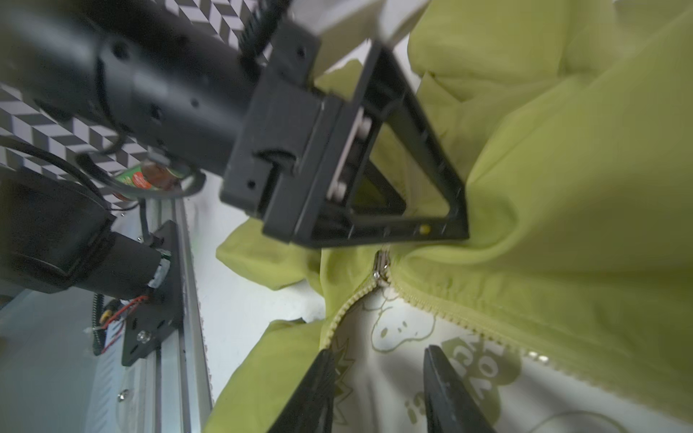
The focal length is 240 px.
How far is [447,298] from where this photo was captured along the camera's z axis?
4.61 inches

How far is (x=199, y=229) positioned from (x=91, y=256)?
4.25 inches

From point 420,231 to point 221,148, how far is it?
0.088 metres

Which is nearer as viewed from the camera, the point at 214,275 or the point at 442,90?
the point at 442,90

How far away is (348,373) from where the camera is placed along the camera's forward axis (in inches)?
5.30

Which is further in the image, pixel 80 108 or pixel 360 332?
pixel 360 332

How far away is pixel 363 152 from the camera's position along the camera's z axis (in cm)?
9.0

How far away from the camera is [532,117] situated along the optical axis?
0.097m

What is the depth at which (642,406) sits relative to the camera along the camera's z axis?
80mm

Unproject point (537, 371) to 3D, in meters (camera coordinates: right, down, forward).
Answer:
(0.068, 0.055, 0.095)

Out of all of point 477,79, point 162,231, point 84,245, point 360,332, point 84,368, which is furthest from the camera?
point 162,231

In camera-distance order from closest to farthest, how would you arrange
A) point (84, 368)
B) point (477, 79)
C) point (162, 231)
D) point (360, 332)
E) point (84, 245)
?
point (360, 332)
point (477, 79)
point (84, 245)
point (84, 368)
point (162, 231)

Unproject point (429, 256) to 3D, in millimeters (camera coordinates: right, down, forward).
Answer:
(31, 16, 118)

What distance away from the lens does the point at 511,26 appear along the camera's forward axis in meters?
0.177

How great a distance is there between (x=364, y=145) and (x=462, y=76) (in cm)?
15.7

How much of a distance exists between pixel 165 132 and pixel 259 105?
47 mm

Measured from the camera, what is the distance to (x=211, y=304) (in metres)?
0.250

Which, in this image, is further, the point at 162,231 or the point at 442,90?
the point at 162,231

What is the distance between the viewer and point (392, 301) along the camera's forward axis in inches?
5.67

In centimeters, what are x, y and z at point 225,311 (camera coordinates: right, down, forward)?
(-13.6, 8.2, 23.6)

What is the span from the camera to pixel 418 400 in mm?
112

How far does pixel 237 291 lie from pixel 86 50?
20.4 cm

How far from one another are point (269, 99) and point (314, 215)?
0.129 feet
